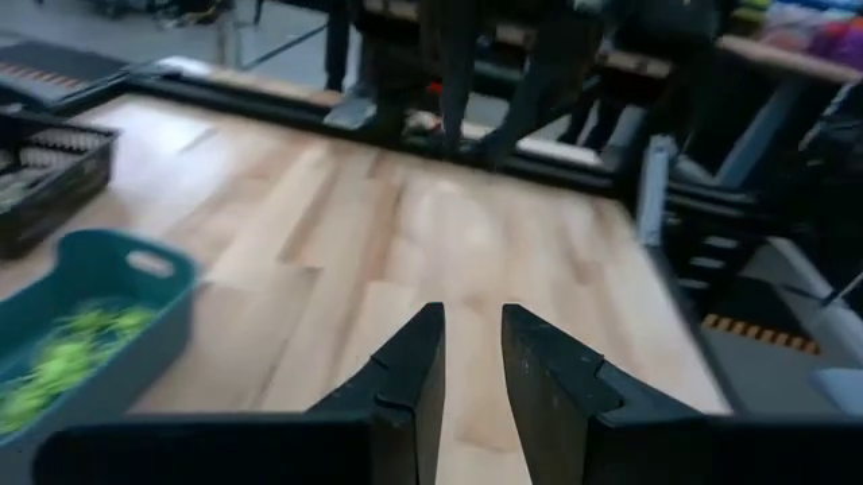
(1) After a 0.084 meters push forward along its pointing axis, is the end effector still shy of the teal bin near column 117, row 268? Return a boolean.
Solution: true
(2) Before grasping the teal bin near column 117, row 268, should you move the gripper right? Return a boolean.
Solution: false
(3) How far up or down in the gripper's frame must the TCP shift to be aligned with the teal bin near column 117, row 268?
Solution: 0.064 meters down
